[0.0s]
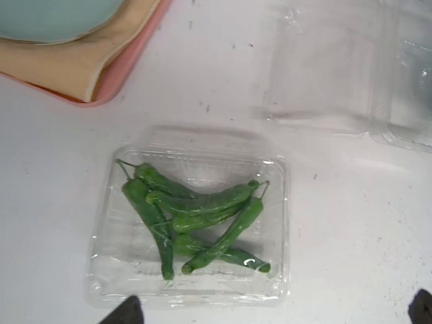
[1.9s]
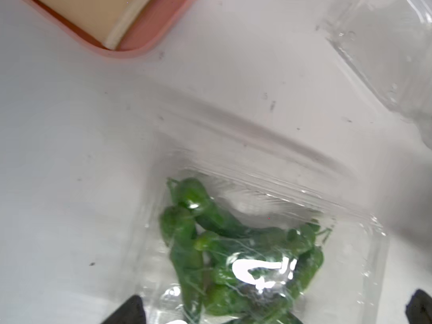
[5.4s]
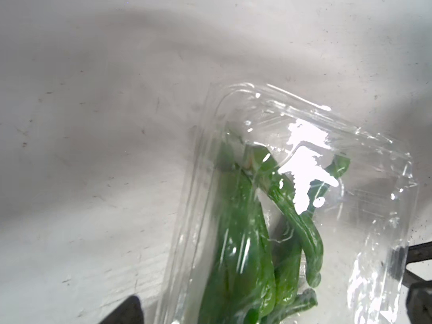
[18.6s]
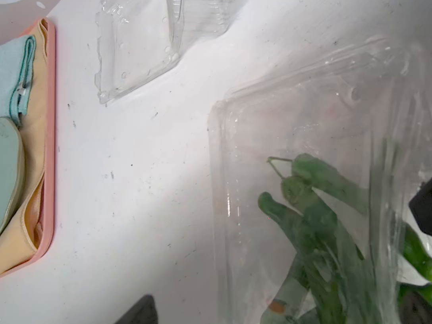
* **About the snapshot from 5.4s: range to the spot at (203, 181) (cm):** 17
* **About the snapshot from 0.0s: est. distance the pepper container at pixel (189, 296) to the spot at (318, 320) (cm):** 14
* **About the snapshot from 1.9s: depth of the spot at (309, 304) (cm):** 23
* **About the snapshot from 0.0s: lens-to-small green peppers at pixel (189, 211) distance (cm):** 29
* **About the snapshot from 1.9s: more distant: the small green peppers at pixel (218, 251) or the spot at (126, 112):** spot at (126, 112)
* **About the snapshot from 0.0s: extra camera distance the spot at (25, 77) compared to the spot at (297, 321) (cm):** 5
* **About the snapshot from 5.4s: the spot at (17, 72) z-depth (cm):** 14
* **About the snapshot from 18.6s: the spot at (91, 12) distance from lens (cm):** 47
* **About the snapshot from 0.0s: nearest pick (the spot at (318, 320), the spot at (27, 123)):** spot at (318, 320)
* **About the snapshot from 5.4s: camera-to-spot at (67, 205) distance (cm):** 15
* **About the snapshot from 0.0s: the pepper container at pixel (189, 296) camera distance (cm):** 29
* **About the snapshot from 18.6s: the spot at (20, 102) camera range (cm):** 49
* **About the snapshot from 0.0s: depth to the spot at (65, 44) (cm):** 34
